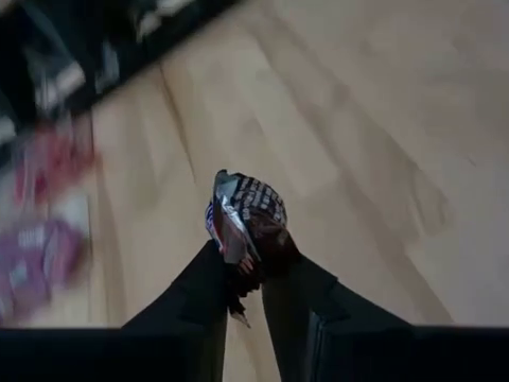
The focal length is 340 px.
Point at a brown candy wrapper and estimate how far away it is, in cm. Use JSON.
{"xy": [245, 216], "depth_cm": 9.1}
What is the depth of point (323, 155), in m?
0.319
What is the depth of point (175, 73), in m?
0.508
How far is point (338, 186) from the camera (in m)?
0.297
